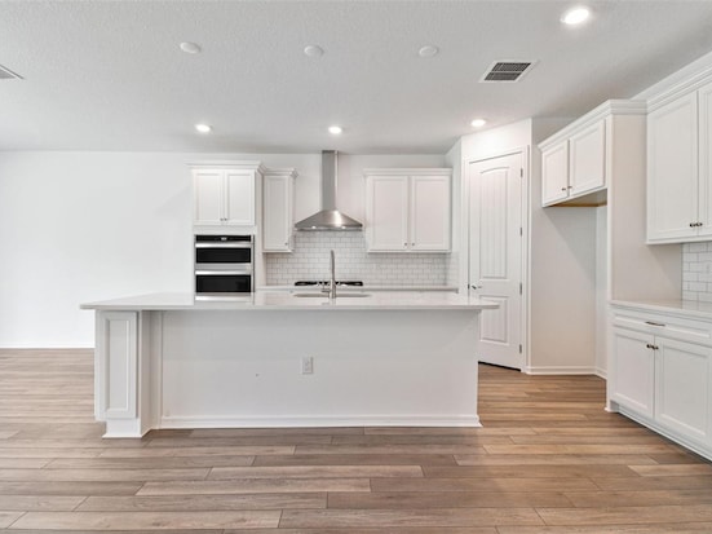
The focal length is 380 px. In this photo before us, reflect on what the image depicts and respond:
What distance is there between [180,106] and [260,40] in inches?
61.7

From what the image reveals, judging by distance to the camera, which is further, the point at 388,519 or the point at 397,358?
the point at 397,358

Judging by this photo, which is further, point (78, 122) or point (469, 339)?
point (78, 122)

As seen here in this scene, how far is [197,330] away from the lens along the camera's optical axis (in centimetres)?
272

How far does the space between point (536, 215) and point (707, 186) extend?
5.25 ft

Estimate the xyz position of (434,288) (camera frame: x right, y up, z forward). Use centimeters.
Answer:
(101, -29, 496)

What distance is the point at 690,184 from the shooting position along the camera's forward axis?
267 cm

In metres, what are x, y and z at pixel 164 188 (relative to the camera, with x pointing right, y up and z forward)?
(-2.72, 1.12, 5.41)

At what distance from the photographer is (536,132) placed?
4132 millimetres

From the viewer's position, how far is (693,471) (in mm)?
2210

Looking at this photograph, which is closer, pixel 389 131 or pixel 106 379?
pixel 106 379

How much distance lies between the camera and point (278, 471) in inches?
84.6

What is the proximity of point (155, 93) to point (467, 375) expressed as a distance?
142 inches

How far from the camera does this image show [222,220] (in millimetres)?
4906

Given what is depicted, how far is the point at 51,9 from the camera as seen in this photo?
2.30 meters

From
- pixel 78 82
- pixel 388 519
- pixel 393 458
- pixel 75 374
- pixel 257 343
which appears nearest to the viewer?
pixel 388 519

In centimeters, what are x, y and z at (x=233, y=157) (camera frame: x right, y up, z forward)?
(-174, 155, 539)

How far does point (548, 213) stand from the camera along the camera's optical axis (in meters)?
4.11

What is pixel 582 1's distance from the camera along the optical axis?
229cm

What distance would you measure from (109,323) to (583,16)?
362 centimetres

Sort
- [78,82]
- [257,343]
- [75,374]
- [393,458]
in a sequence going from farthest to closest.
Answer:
[75,374] > [78,82] > [257,343] > [393,458]

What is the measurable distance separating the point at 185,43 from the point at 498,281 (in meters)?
3.71

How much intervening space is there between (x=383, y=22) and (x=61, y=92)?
302 cm
